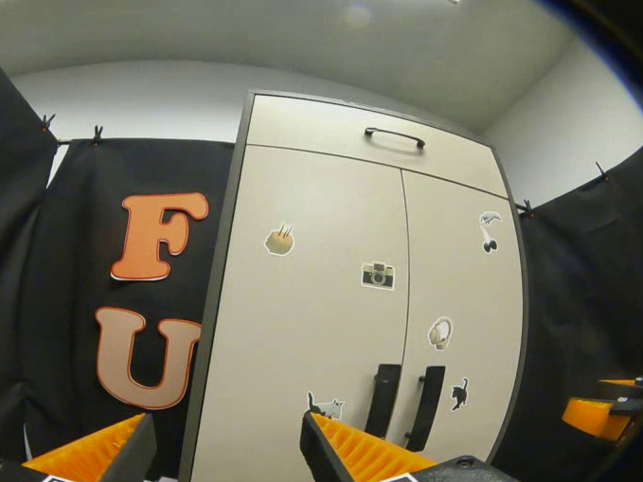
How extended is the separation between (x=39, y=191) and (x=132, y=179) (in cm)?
33.4

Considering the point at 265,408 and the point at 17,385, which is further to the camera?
the point at 17,385

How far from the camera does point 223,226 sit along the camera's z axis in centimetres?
39.5

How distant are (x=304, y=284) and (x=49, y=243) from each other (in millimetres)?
821

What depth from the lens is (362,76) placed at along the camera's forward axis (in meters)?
1.948

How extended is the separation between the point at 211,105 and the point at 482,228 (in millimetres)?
1607

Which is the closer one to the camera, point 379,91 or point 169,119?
point 169,119

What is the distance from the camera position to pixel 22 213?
0.551 metres

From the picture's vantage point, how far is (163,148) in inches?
37.81

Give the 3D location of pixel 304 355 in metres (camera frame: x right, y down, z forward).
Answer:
(-0.015, 0.162, 0.356)

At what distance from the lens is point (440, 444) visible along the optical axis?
370 mm

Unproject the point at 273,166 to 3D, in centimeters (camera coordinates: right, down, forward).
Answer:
(-7.1, -13.6, 46.6)

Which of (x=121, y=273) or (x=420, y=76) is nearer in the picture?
(x=121, y=273)

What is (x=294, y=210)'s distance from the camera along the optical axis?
0.437m

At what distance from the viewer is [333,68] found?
1.898m

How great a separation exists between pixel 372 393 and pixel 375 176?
37.6 centimetres

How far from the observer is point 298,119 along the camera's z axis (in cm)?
53.4

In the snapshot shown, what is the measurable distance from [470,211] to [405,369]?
0.308m

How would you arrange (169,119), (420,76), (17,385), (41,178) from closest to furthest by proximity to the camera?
(17,385) → (41,178) → (169,119) → (420,76)

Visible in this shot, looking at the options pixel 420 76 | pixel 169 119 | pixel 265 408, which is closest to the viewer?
pixel 265 408

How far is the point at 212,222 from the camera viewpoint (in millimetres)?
875

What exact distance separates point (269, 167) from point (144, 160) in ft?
2.382

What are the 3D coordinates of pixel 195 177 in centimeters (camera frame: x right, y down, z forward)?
(-40.6, -25.1, 93.0)
